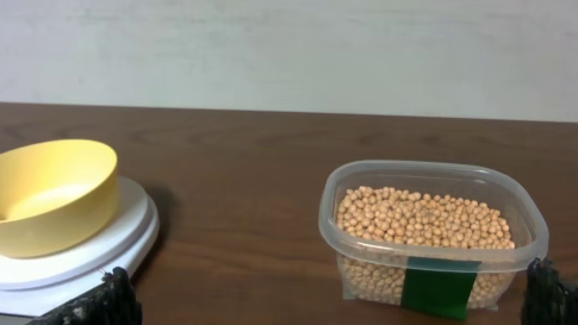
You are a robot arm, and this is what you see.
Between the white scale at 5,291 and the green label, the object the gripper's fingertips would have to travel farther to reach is the white scale.
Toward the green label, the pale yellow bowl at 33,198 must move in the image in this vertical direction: down.
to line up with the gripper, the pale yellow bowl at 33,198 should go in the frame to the right.
